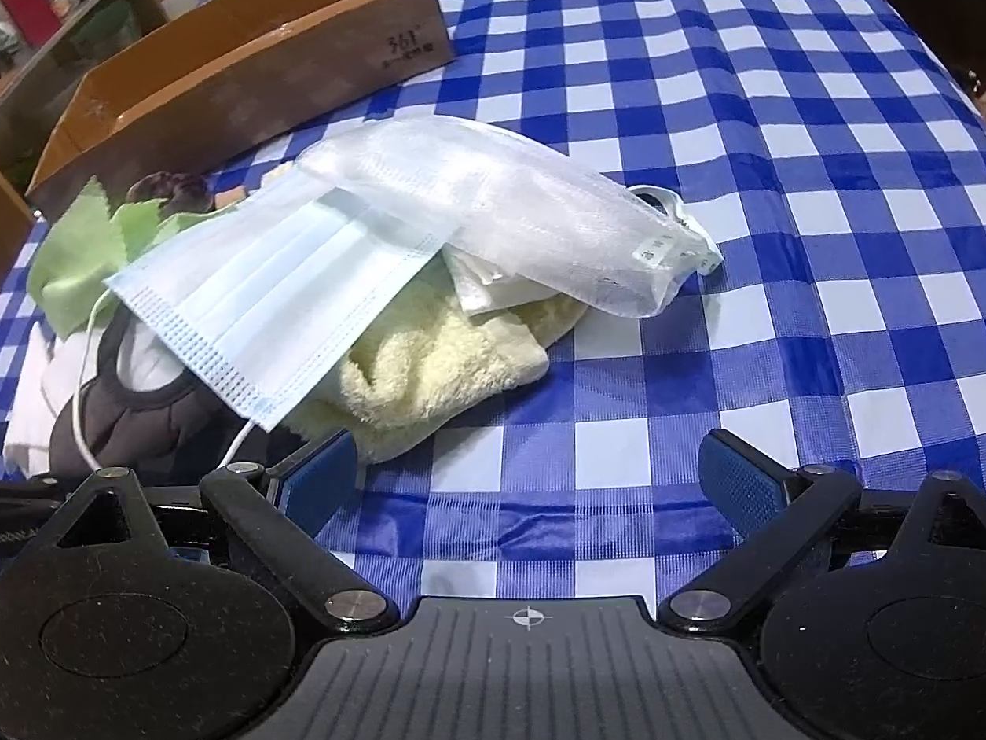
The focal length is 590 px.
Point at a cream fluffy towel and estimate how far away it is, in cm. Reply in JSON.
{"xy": [421, 362], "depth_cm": 21.4}
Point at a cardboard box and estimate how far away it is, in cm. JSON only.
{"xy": [342, 22], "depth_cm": 33.7}
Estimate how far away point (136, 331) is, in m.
0.189
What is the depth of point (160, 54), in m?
0.466
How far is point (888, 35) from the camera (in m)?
0.342
